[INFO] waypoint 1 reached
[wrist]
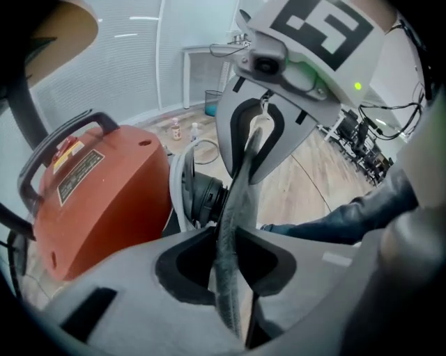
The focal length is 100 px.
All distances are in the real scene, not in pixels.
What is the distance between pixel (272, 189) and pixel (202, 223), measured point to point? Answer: Pixel (272, 189) and pixel (202, 223) are 25 inches apart.
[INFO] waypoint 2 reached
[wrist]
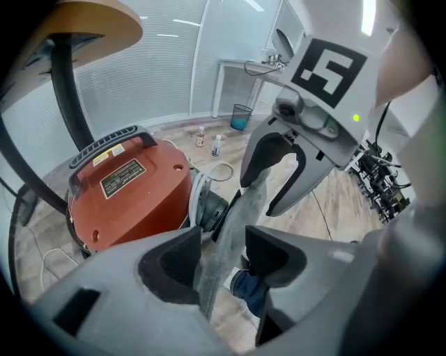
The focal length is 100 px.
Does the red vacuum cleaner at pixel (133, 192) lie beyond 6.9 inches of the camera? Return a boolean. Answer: false
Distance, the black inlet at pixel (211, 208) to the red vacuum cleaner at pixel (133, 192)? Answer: Taking depth into account, the black inlet at pixel (211, 208) and the red vacuum cleaner at pixel (133, 192) are 4 inches apart.
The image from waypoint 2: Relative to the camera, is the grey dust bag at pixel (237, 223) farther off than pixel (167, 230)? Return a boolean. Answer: true
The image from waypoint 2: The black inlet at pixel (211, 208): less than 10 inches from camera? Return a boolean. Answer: true
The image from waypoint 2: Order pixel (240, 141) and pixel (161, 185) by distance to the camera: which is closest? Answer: Of pixel (240, 141) and pixel (161, 185), the camera is closer to pixel (161, 185).
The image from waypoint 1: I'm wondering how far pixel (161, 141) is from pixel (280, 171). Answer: The distance of pixel (280, 171) from pixel (161, 141) is about 38 inches.
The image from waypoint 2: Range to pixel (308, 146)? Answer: Along the camera's viewing axis, pixel (308, 146) is 3 inches out.
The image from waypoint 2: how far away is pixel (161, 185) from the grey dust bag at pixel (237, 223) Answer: A string stretched from the grey dust bag at pixel (237, 223) to pixel (161, 185) would measure 4 inches.
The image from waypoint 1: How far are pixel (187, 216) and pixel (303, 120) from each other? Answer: Going straight from pixel (187, 216) to pixel (303, 120) covers 6 inches.
